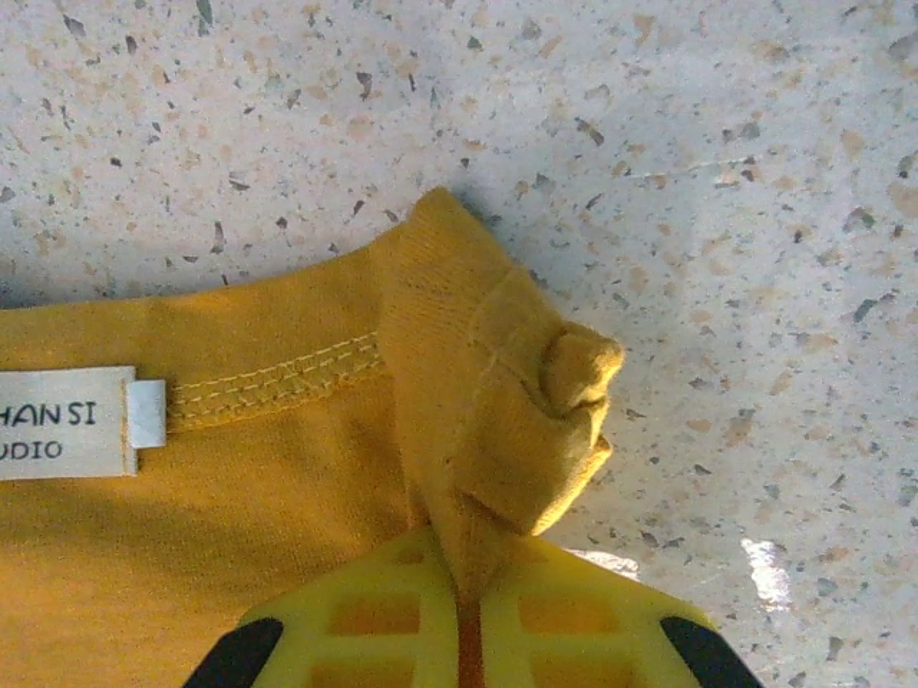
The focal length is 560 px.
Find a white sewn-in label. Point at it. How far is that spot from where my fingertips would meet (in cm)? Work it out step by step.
Where the fingertips would meet: at (469, 558), depth ≈ 9.3 cm
White sewn-in label: at (65, 420), depth ≈ 10.1 cm
Ahead = object depth - fingertip depth = 10.1 - 9.3 = 0.8 cm
Right of the fingertips ≈ -7.3 cm
Down from the fingertips ≈ -2.2 cm
Straight-line distance = √(ahead² + right² + down²) = √(0.8² + (-7.3)² + (-2.2)²) = 7.7 cm
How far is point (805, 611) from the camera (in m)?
0.09
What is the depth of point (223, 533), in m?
0.10
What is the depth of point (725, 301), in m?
0.08
